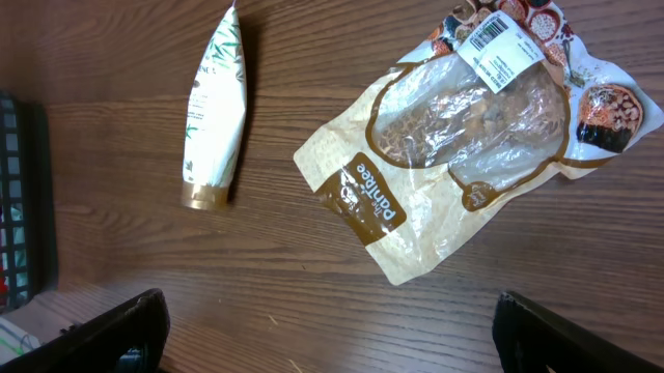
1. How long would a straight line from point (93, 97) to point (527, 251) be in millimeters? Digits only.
593
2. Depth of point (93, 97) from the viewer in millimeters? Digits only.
504
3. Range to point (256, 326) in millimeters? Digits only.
377
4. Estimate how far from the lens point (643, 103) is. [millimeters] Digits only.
191
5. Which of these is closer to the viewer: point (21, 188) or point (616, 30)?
point (616, 30)
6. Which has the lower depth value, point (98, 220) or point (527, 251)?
point (527, 251)
